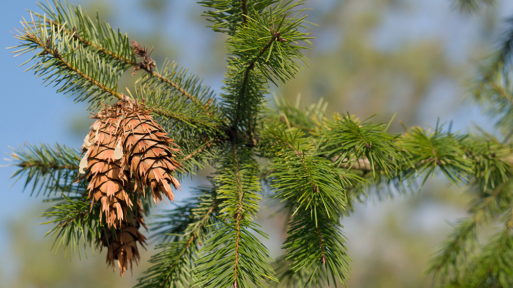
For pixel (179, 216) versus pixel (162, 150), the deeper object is pixel (179, 216).
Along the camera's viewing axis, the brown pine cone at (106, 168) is 13.4 inches out.
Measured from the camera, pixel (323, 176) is 13.5 inches away.
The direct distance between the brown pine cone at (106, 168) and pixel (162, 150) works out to 1.3 inches.
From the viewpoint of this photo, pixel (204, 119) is 15.2 inches away.
